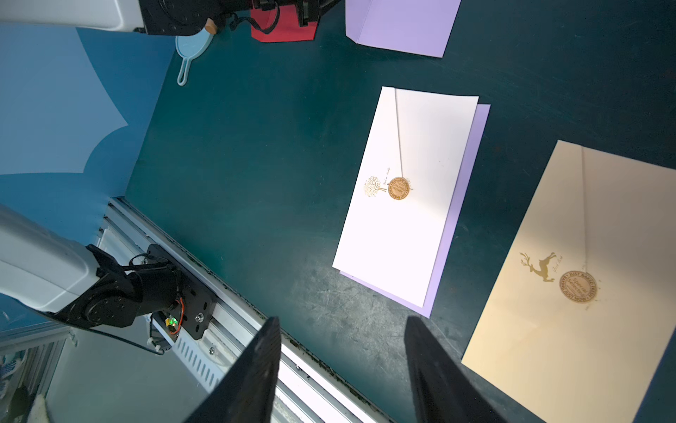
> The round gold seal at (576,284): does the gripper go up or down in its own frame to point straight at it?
down
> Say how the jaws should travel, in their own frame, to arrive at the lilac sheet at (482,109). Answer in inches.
6.1 to the right / 2.0 up / 8.4 forward
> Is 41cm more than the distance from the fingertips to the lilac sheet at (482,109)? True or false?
True.
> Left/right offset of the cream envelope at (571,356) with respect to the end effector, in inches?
7.9 to the right
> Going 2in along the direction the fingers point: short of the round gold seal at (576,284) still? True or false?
True.
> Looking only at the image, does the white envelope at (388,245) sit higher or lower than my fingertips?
Higher.
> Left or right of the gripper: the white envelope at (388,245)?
right
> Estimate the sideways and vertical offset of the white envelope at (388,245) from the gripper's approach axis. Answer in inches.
2.3 to the right / 3.3 down
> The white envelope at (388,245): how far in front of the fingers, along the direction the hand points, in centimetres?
16.5
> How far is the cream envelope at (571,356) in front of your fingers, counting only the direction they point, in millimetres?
65
